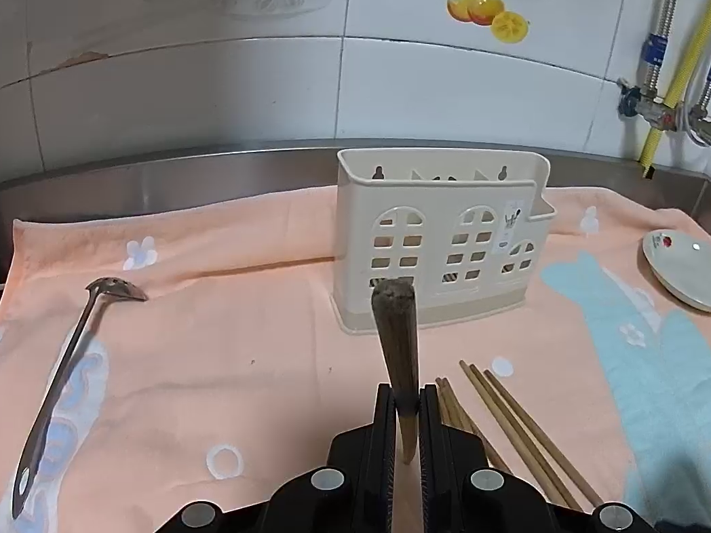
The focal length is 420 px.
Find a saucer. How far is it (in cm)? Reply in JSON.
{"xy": [695, 271], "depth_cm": 51.3}
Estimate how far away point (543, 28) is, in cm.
38.2
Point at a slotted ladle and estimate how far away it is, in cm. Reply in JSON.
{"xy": [55, 387], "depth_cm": 23.6}
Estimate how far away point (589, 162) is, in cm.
49.8
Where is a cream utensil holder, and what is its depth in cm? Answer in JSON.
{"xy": [444, 240], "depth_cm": 31.9}
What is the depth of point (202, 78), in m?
0.321
